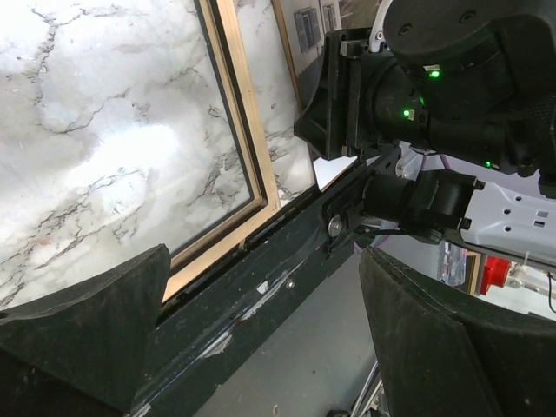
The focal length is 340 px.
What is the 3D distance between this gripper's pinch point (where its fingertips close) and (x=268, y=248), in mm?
229

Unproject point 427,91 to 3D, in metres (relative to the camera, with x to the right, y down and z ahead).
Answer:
(0.074, -0.060, 0.168)

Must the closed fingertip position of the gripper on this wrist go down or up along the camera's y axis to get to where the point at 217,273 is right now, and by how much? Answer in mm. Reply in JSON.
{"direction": "down", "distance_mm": 41}

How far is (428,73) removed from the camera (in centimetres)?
15.3

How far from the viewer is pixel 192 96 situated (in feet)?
0.862

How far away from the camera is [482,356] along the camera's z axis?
61 millimetres

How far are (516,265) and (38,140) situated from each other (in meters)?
1.547

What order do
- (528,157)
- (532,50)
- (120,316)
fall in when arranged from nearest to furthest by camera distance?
(120,316) → (532,50) → (528,157)

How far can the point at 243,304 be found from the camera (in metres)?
0.369

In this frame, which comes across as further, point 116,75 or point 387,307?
point 116,75

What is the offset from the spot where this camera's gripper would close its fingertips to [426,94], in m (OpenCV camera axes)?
(0.081, -0.079, 0.023)

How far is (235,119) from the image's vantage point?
0.290 meters

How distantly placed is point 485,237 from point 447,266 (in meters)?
0.600

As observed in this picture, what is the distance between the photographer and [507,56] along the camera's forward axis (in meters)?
0.142

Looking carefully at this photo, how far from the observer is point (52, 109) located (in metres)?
0.199

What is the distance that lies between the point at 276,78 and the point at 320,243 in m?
0.214

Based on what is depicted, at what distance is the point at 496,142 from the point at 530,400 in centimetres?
17.1

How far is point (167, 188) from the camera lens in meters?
0.267

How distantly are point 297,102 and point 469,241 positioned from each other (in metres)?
0.249

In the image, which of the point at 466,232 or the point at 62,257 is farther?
the point at 466,232

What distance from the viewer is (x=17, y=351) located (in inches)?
2.41

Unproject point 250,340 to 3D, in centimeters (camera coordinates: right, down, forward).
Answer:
(-3.4, 14.5, 38.7)

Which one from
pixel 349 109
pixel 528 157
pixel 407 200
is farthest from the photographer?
pixel 407 200

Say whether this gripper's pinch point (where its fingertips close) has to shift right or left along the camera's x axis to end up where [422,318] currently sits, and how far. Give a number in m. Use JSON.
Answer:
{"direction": "right", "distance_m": 0.042}

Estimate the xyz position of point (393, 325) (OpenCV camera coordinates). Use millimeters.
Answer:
(36, 35, 106)

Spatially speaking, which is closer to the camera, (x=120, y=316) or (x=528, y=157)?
(x=120, y=316)

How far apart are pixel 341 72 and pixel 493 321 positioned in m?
0.228
